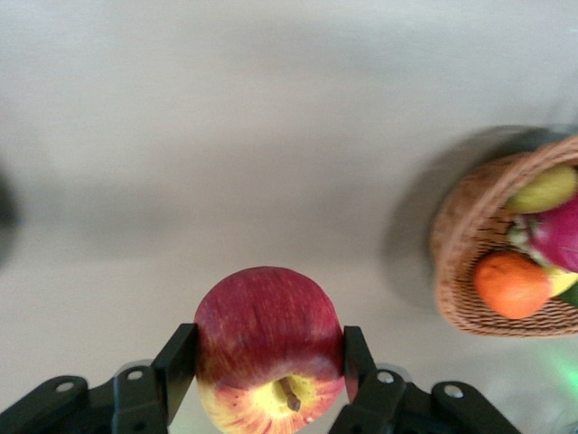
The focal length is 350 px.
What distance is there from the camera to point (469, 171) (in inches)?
14.48

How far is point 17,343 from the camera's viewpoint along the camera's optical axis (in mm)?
339

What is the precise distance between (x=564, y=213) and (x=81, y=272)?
461mm

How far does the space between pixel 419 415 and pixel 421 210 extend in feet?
0.993

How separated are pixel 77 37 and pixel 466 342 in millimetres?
582

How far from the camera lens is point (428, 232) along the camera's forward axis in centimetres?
39.7

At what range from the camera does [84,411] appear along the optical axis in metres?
0.101

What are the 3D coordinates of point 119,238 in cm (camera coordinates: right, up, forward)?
(-15.4, -1.6, 31.3)

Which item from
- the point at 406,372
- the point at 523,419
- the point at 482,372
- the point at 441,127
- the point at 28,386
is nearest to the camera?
the point at 441,127

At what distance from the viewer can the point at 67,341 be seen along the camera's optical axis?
0.352 m

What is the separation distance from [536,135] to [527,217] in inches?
3.43

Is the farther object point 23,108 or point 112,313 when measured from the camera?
point 112,313

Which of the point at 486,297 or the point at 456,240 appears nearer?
the point at 456,240

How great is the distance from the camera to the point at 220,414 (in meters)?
0.136

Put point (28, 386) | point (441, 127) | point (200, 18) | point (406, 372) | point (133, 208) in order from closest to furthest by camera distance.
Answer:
1. point (200, 18)
2. point (133, 208)
3. point (441, 127)
4. point (28, 386)
5. point (406, 372)

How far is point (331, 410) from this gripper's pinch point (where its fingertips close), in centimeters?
42.6

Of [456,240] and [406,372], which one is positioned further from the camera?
[406,372]

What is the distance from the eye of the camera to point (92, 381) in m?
0.384

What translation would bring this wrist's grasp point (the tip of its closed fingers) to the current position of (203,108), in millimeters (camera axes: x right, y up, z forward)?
(-60, 151, 113)

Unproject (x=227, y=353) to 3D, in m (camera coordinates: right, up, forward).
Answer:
(-0.025, -0.051, 0.133)

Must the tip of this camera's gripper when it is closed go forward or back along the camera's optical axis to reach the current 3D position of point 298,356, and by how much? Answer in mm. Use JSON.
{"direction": "back", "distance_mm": 29}

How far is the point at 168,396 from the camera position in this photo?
12.0 cm

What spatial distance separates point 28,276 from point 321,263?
0.910ft

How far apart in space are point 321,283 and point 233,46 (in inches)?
10.00

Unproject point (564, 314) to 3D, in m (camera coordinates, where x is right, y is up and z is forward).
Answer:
(0.361, -0.124, 0.460)

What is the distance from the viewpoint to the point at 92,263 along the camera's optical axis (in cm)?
31.8

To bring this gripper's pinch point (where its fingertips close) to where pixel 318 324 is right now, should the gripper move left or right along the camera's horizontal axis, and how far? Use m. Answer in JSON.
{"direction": "right", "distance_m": 0.021}
